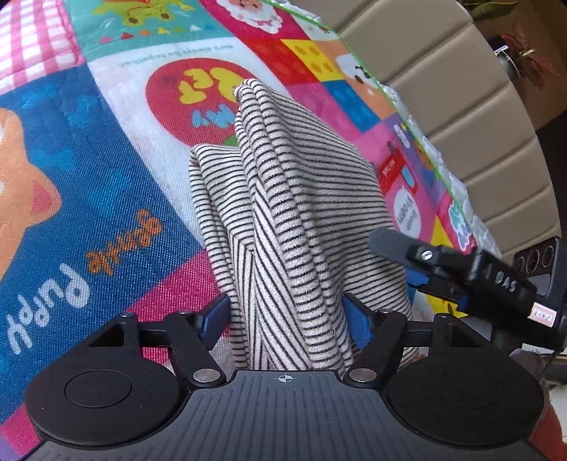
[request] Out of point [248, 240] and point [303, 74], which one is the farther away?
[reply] point [303, 74]
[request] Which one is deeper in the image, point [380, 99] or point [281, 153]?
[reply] point [380, 99]
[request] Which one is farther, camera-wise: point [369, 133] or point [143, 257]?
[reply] point [369, 133]
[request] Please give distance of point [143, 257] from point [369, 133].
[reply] 34.5 cm
